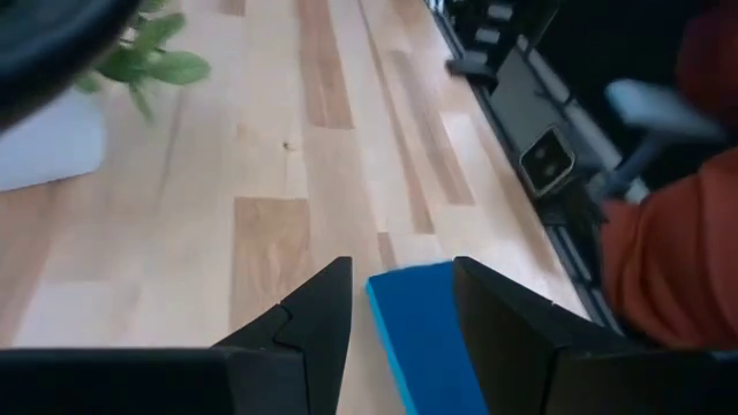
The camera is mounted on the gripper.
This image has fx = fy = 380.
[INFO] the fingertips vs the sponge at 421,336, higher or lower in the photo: higher
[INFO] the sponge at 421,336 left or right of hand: right
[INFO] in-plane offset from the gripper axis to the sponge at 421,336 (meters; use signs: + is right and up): [0.016, -0.074]
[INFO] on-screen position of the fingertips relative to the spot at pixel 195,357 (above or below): above
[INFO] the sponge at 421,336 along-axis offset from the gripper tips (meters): 0.066
